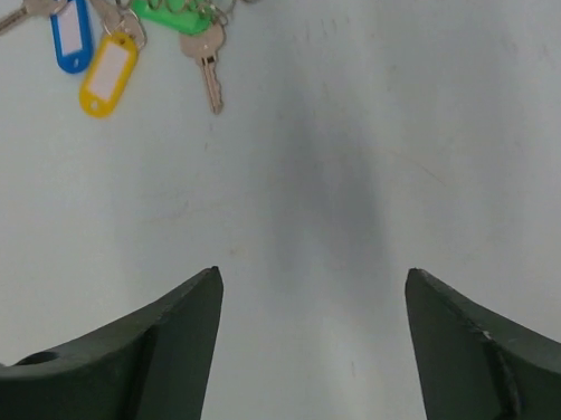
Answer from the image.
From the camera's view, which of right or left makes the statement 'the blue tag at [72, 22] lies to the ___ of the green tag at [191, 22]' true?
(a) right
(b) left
(b)
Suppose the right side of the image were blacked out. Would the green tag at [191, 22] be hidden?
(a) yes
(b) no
(b)
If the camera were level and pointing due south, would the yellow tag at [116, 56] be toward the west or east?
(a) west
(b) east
(b)
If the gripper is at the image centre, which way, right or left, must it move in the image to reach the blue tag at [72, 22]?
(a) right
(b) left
(b)
